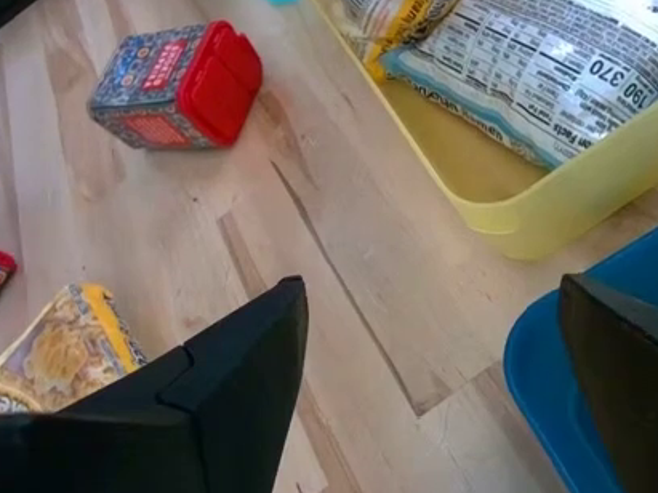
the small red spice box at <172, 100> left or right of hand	left
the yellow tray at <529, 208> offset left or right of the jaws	3.2 cm right
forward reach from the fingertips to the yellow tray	5.9 cm
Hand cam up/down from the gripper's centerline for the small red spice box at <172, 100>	up
